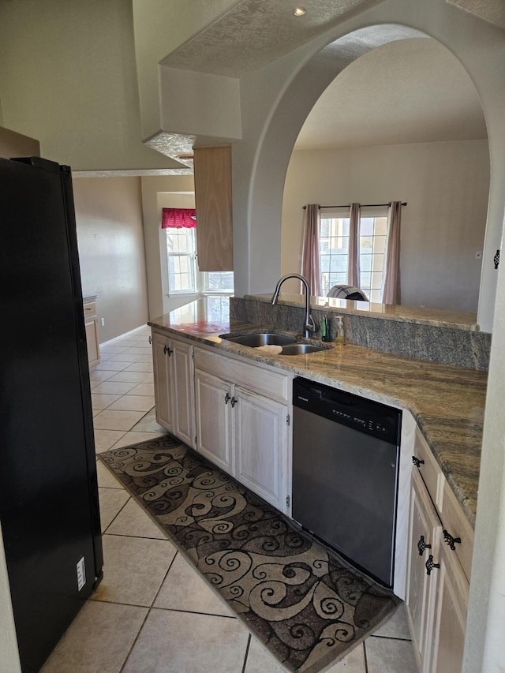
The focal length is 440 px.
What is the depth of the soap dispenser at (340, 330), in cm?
260.9
